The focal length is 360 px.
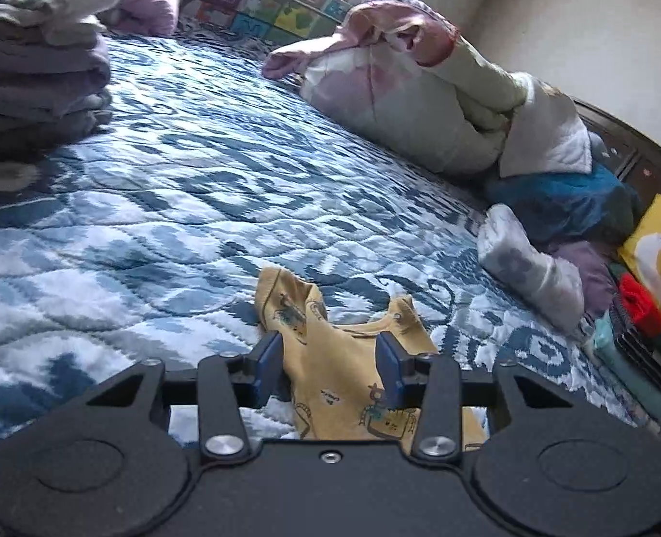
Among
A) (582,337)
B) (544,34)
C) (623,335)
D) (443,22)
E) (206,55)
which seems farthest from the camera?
(544,34)

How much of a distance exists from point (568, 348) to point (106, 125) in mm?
666

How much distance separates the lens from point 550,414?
63mm

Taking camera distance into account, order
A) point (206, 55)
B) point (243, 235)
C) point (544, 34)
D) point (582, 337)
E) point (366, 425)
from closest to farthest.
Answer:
point (366, 425) → point (243, 235) → point (582, 337) → point (206, 55) → point (544, 34)

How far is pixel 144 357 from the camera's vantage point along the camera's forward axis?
0.507 feet

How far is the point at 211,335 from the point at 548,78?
1.718m

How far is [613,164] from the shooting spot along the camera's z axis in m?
0.926

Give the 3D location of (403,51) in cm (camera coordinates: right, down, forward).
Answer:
(16.3, -48.3, 68.8)

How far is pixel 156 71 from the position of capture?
56.0 cm

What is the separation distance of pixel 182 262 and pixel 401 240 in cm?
28.2

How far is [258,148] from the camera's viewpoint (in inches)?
17.31

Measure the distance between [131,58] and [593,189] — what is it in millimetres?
1167

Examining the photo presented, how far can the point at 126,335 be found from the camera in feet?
0.522

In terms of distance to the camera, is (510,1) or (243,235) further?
(510,1)

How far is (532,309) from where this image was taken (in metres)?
0.491

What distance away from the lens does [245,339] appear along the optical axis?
0.199 m

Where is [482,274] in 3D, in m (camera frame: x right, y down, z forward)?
(0.223, 0.009, 0.495)

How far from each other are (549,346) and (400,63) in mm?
699

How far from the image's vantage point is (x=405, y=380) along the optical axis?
0.322 ft

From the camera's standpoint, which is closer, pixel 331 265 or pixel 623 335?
pixel 331 265

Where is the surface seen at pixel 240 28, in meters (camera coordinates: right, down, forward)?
(-0.400, -1.062, 1.303)

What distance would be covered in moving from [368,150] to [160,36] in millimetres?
740

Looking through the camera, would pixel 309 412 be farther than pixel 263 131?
No
